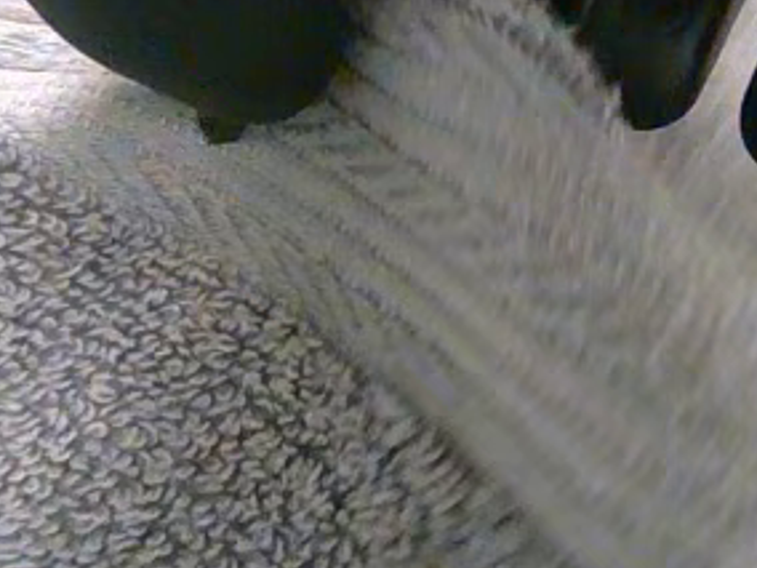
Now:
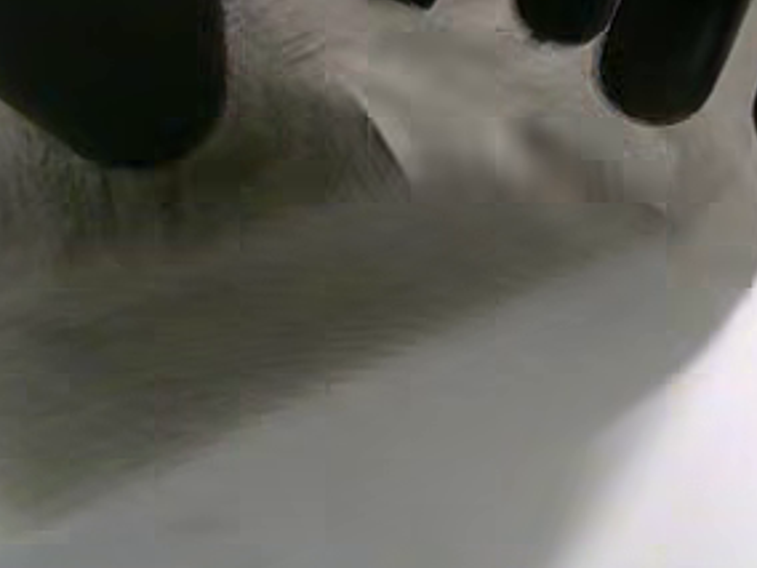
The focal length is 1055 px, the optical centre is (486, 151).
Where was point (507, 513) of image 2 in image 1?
out of view
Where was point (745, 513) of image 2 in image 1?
out of view
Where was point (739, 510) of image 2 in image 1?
out of view
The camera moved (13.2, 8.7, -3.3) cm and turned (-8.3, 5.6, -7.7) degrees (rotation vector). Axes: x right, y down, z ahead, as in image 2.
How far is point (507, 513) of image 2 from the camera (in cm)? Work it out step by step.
In image 1: out of view, so can't triangulate
Depth ≈ 19.0 cm
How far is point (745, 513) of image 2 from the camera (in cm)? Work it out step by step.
In image 1: out of view, so can't triangulate
Depth ≈ 22.1 cm
